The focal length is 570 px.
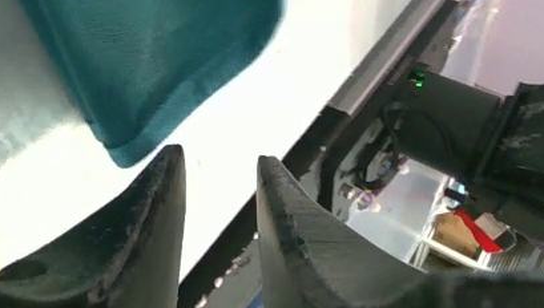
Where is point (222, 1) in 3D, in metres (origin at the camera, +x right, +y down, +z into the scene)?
(-0.014, -0.044, 0.161)

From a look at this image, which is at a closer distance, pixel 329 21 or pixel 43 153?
pixel 43 153

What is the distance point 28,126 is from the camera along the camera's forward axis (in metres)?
0.137

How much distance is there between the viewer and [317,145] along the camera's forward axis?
0.333 metres

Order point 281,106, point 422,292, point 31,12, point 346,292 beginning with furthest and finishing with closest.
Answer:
point 281,106 > point 31,12 > point 346,292 > point 422,292

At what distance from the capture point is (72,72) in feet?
0.446

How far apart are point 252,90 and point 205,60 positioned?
0.071 metres

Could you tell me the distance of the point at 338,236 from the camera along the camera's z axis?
0.303 feet

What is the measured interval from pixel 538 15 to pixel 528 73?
78 millimetres

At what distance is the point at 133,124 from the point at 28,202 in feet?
0.114

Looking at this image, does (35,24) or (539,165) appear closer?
(35,24)

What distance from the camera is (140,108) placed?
0.508 feet

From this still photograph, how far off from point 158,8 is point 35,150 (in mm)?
49

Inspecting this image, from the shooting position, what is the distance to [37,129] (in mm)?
141

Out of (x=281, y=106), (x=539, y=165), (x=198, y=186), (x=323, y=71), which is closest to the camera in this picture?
(x=198, y=186)

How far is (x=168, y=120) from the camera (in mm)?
162

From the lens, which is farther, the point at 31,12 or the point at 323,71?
the point at 323,71

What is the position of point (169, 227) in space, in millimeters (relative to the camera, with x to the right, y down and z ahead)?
(-21, 15, 117)

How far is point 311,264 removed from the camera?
79 millimetres

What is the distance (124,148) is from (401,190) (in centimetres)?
42.3

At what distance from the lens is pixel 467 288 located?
1.37 inches

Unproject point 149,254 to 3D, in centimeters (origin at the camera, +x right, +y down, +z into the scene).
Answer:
(-1.9, 1.5, 8.7)

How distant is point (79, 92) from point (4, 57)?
0.078 ft
